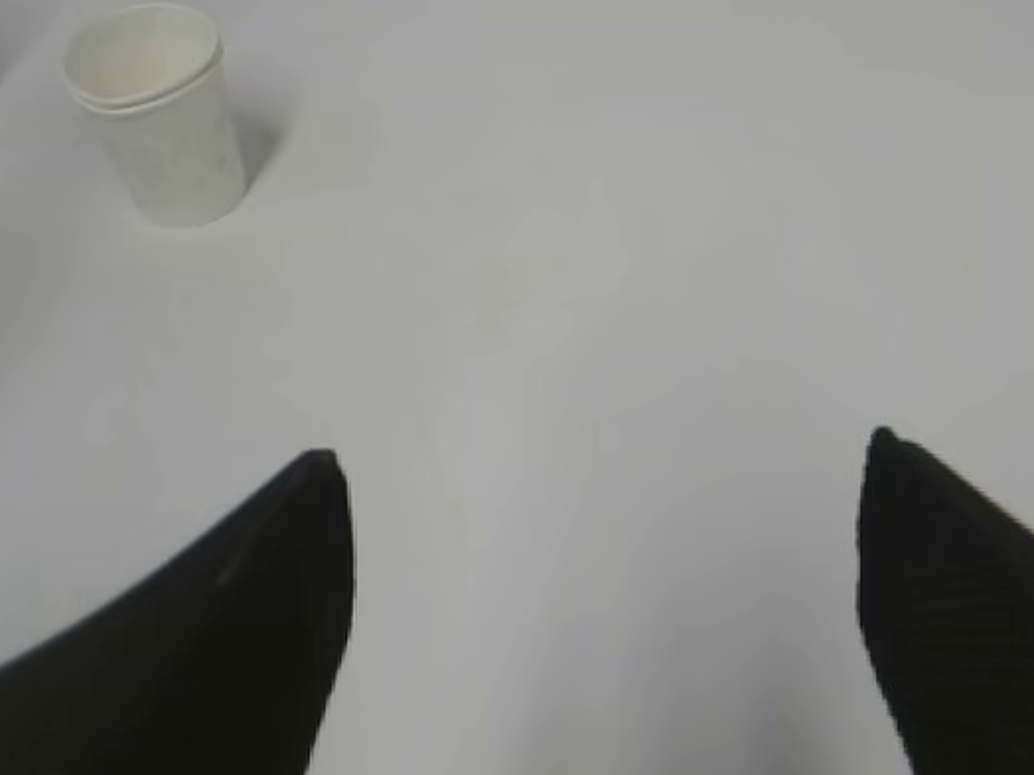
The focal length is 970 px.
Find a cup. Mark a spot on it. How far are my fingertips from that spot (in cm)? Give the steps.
Where the fingertips would meet: pixel (605, 506), depth ≈ 12.1 cm
Cup: pixel (158, 111), depth ≈ 43.3 cm
Ahead = object depth - fingertip depth = 43.3 - 12.1 = 31.2 cm
Right of the fingertips ≈ -20.1 cm
Down from the fingertips ≈ -11.1 cm
Straight-line distance = sqrt(ahead^2 + right^2 + down^2) = sqrt(31.2^2 + (-20.1)^2 + (-11.1)^2) = 38.7 cm
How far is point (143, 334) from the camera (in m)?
0.444
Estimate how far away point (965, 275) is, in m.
0.495
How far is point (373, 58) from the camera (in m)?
0.598
